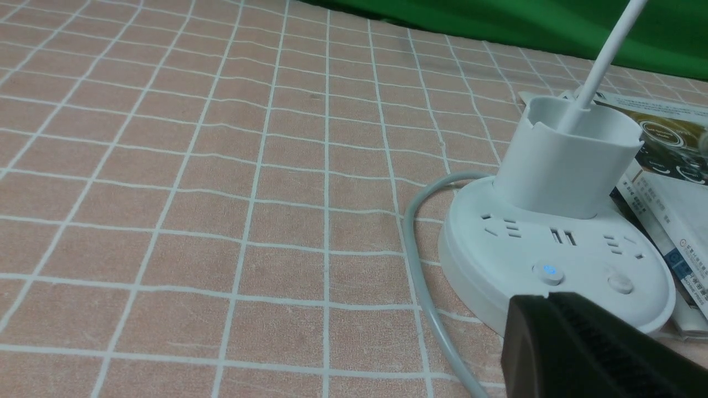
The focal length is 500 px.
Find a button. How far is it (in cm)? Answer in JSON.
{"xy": [546, 271], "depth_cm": 28.0}
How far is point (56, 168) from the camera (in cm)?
33.7
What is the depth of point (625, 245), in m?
0.313
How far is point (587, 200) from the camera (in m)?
0.320
